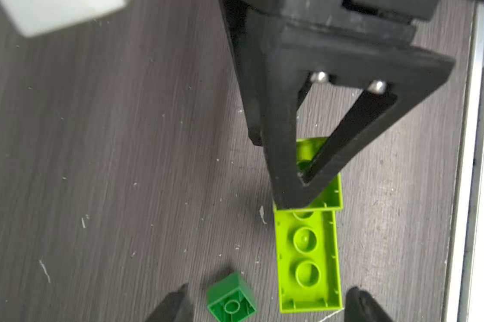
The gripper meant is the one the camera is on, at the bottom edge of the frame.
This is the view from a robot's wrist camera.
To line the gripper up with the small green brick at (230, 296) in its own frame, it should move 2.6 centimeters left and 12.6 centimeters down.
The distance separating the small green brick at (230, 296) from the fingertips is 16.3 centimeters.
